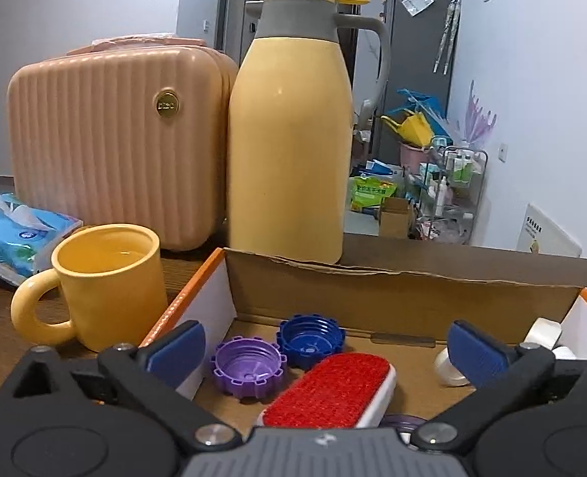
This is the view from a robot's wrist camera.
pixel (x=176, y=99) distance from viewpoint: 35.5 cm.
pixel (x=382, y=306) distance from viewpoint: 30.9 cm.
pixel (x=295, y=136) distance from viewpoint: 36.5 cm.
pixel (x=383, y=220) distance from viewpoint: 206.4 cm.
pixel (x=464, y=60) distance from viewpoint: 222.5 cm.
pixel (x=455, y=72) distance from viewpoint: 244.6 cm.
